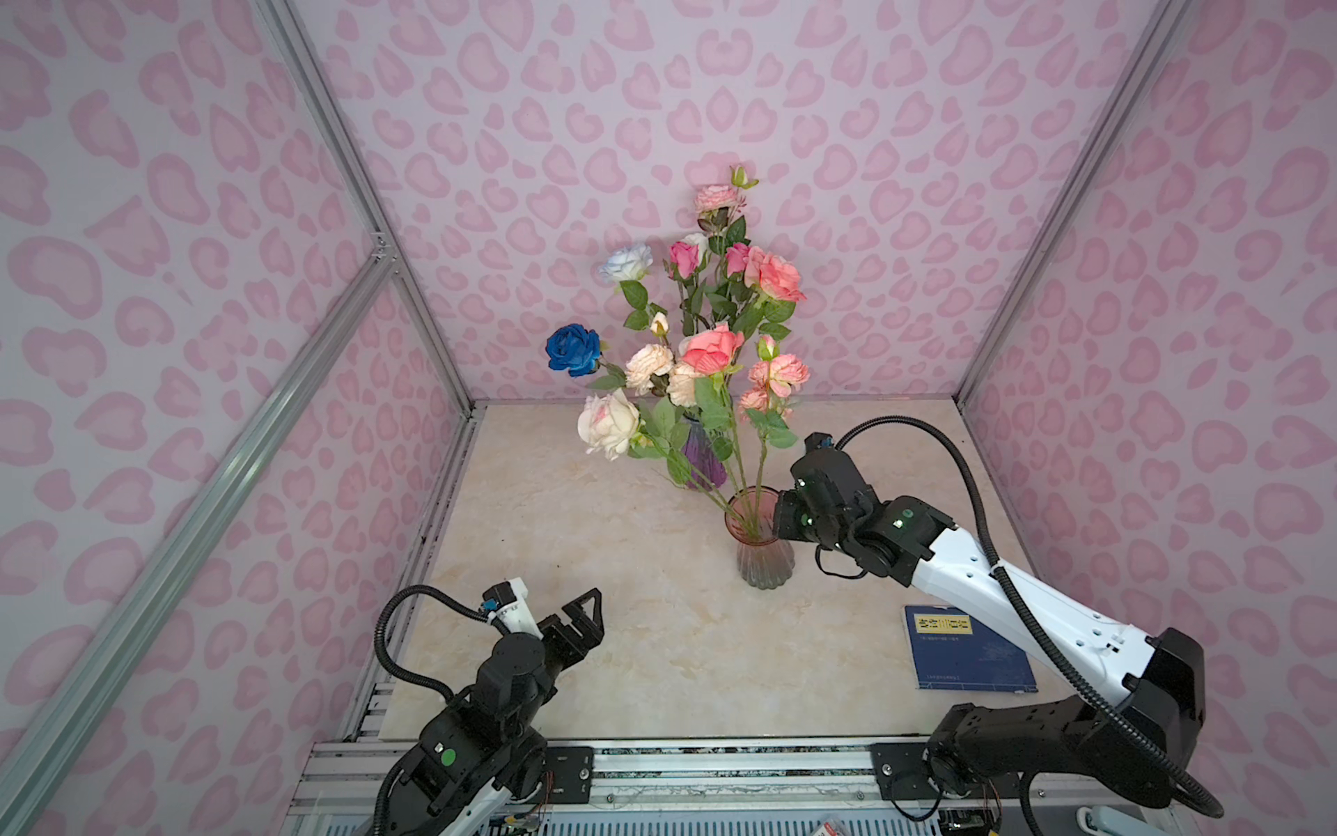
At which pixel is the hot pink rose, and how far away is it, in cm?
(735, 256), 82.8 cm
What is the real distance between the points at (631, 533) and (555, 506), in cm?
17.1
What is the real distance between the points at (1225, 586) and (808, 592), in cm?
55.1
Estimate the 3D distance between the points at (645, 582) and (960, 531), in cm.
57.5
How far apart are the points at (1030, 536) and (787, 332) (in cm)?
67.8
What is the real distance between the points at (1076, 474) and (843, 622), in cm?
49.4
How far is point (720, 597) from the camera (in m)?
0.926
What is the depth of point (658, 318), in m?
0.716
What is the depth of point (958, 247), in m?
0.982
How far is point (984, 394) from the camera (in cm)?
119.9
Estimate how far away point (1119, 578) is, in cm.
83.6
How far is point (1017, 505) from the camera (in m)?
1.086
